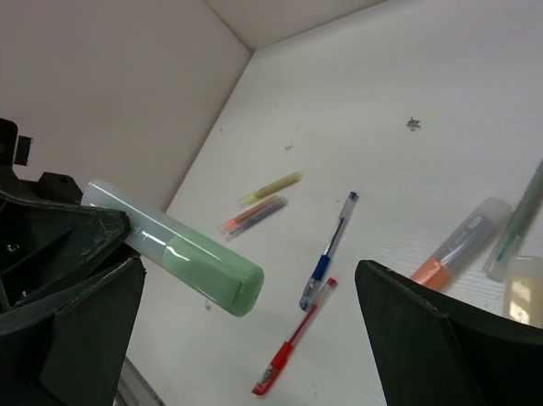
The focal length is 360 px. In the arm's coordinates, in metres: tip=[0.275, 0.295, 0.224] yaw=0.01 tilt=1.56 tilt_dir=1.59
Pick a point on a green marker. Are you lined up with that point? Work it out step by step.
Green marker: pixel (205, 265)
Going straight down, the gripper lands at: (247, 267)
Gap right in the image ≈ -0.009 m
Gap up in the image ≈ -0.002 m
Image right, in the arm's axes = (cos(yaw), sin(yaw)) = (cos(0.01), sin(0.01)) = (1.000, 0.010)
Image up, in the arm's axes = (-sin(yaw), cos(yaw)) = (-0.010, 1.000)
Move = gap right · image right + gap up · image up = -0.009 · (1.000, 0.010) + (-0.002) · (-0.010, 1.000) = (-0.009, -0.002) m
Target = tip + move = (0.275, 0.295) + (-0.009, -0.002) = (0.266, 0.293) m
Distance to move = √((-0.009)² + (-0.002)²) = 0.009 m
Lined up (within 0.02 m)? 0.009 < 0.02, so yes
